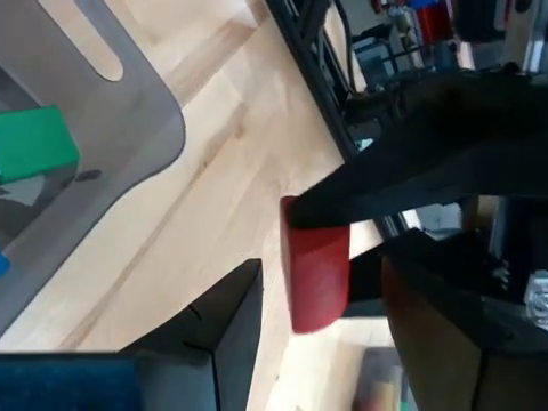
The end effector points straight at the red block located at x=316, y=249 after shifting 1 millimeter left and 7 millimeters up.
Expressed in the hand's own frame, the displacement to the green block located at x=26, y=137 is 131 millimeters left, 26 millimeters up and 77 millimeters forward.
The red block located at x=316, y=249 appears at a camera distance of 106 millimeters.
